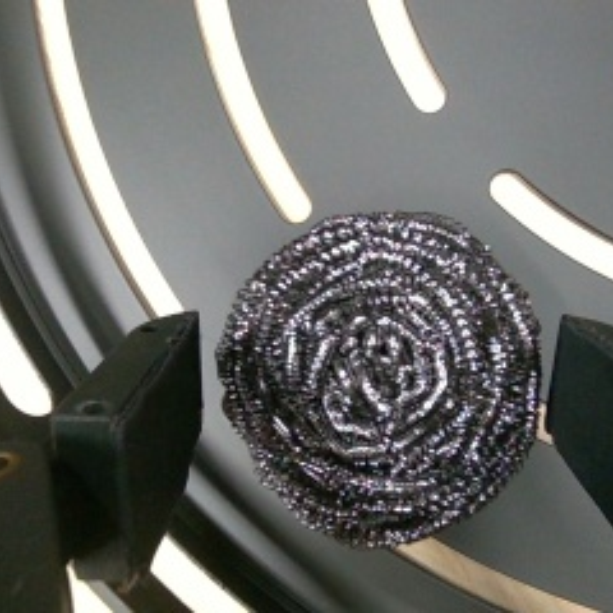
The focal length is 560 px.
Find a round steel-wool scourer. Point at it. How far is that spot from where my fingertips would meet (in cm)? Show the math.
Where the fingertips would meet: at (364, 338), depth ~ 11.2 cm
Round steel-wool scourer: at (379, 346), depth ~ 7.7 cm
Forward = object depth - fingertip depth = 7.7 - 11.2 = -3.5 cm
Right of the fingertips ~ -0.1 cm
Down from the fingertips ~ -0.1 cm
Distance = sqrt(forward**2 + right**2 + down**2) = sqrt((-3.5)**2 + (-0.1)**2 + (-0.1)**2) = 3.5 cm
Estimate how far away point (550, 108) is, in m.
0.129
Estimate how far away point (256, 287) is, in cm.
8.3
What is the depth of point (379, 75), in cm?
13.2
